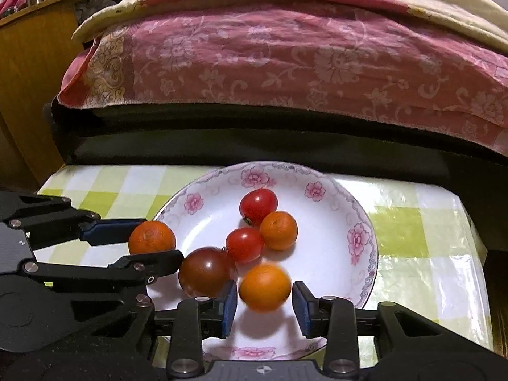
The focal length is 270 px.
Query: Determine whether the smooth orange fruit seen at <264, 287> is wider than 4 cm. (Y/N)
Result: N
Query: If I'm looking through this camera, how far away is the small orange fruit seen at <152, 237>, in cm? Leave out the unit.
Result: 17.0
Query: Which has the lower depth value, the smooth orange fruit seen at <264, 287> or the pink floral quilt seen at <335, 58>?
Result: smooth orange fruit
